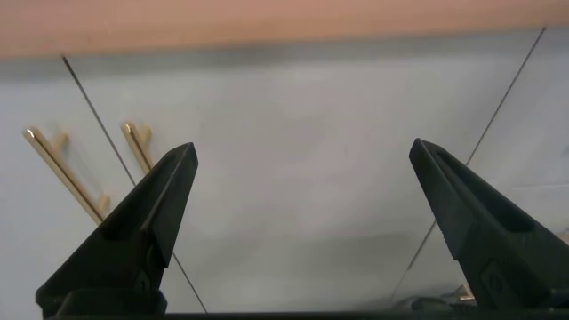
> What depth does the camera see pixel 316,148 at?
It's roughly 30.5cm from the lens.
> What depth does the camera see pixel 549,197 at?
It's roughly 43.8cm from the lens.
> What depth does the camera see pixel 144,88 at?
It's roughly 23.2cm from the lens.
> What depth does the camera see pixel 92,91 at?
It's roughly 22.8cm from the lens.
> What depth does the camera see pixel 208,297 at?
It's roughly 56.2cm from the lens.
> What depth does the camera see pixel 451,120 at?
It's roughly 29.8cm from the lens.
